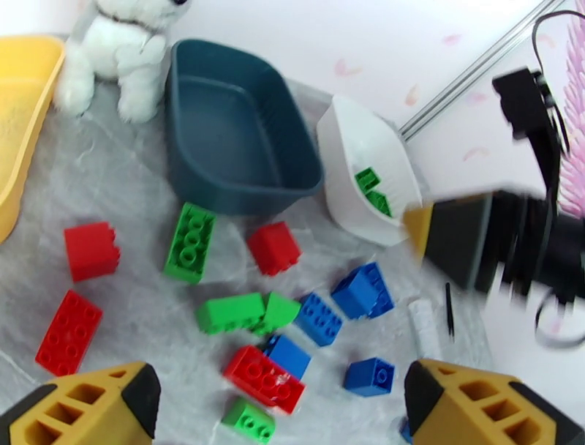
depth check: moving the dark teal tray at (244, 158) to the plush dog, does it go closer to the camera or farther from it?
closer
Down or up: in the picture, where is the dark teal tray at (244, 158) compared with the plush dog?
down
Which direction on screen, down or up, brings the blue brick at (368, 378) to the dark teal tray at (244, 158)?
up
Should the gripper move right or left so that it ends up farther from the blue brick at (368, 378)?
left
